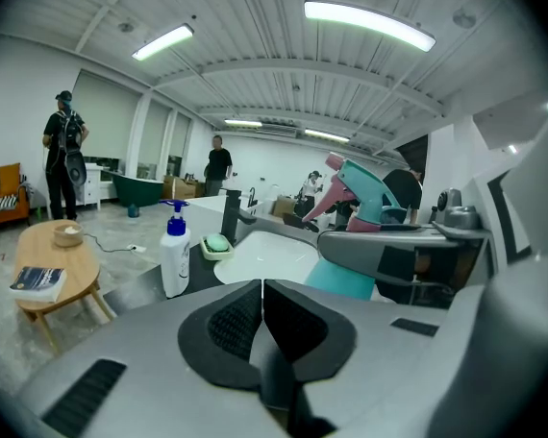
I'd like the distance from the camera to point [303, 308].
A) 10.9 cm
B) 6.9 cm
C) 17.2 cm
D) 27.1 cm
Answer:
B)
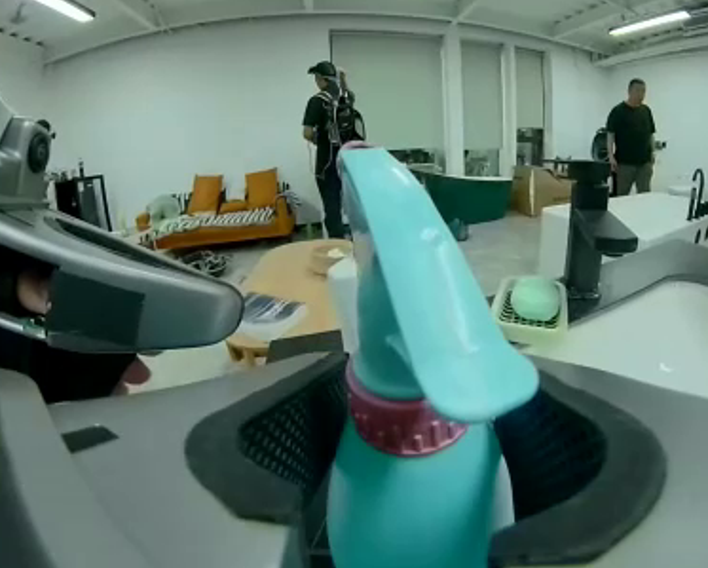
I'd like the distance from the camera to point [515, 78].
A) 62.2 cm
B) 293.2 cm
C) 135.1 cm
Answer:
B)
